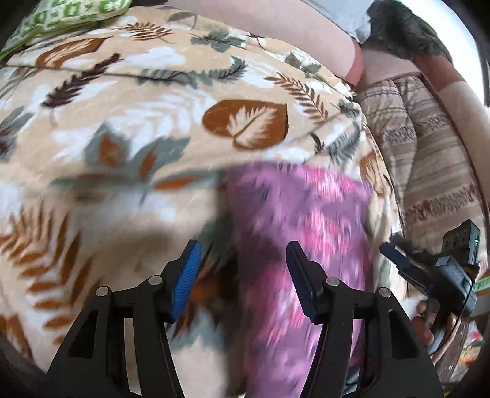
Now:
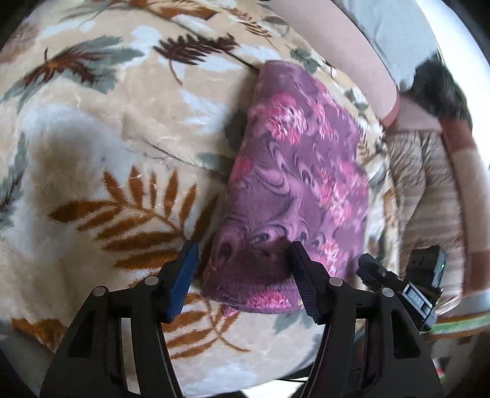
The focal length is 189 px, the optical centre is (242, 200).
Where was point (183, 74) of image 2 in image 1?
[59, 116]
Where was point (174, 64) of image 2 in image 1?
[55, 110]
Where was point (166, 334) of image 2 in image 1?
[55, 333]
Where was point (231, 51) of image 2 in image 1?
[106, 71]
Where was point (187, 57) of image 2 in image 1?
[66, 98]
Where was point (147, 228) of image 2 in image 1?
[30, 250]
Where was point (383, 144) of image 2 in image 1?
[353, 104]
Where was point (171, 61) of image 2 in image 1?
[53, 109]
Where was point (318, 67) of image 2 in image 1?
[242, 43]
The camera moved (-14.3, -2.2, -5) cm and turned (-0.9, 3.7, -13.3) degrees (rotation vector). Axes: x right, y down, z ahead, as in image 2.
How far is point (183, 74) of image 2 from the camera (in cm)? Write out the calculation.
Match in image 1: (59, 116)
Lens distortion: too large to triangulate
Depth ≈ 16.2 cm
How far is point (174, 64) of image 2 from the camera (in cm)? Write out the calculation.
Match in image 1: (55, 110)
Lens distortion: too large to triangulate
Depth ≈ 15.8 cm
